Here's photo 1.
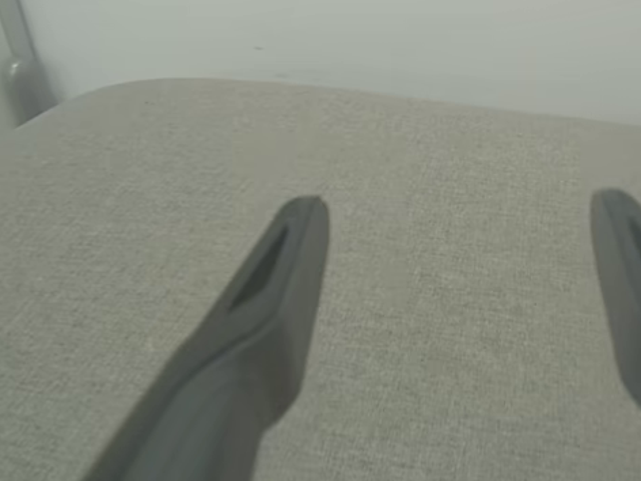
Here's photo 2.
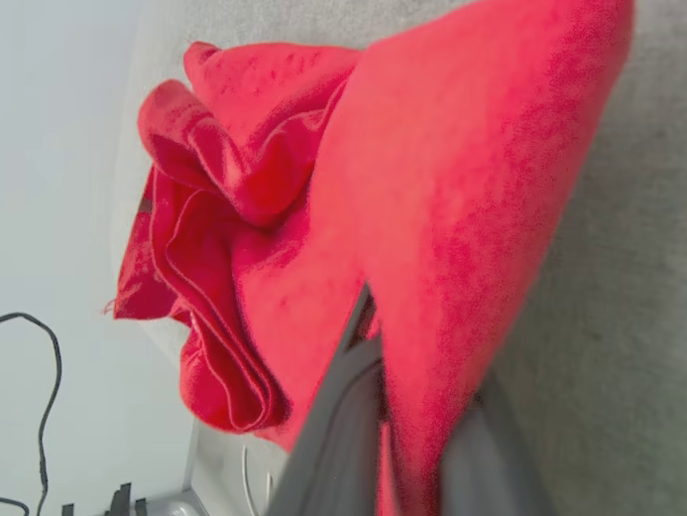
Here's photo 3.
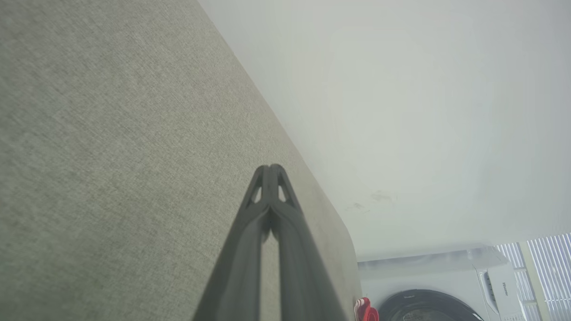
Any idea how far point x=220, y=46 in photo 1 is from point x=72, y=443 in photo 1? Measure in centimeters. 56.2
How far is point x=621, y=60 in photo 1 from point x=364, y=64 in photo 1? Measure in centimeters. 26.4
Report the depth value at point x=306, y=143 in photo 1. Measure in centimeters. 41.7
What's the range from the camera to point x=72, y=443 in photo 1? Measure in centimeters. 26.2
